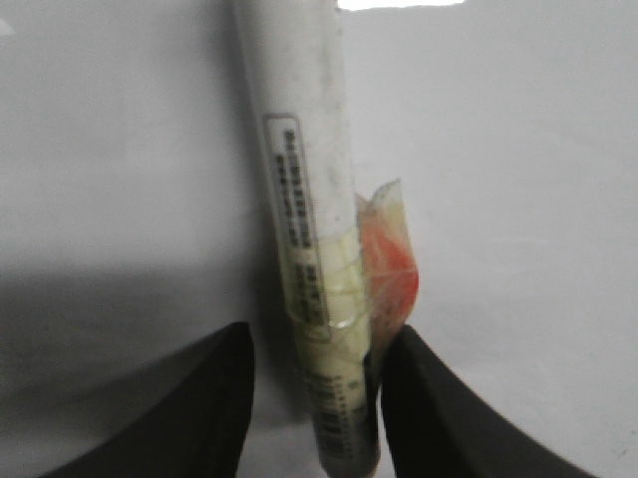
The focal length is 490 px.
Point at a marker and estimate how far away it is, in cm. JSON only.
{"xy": [291, 37], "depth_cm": 7.3}
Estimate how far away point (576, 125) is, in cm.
10.6
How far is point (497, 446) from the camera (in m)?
0.070
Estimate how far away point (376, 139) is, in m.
0.101
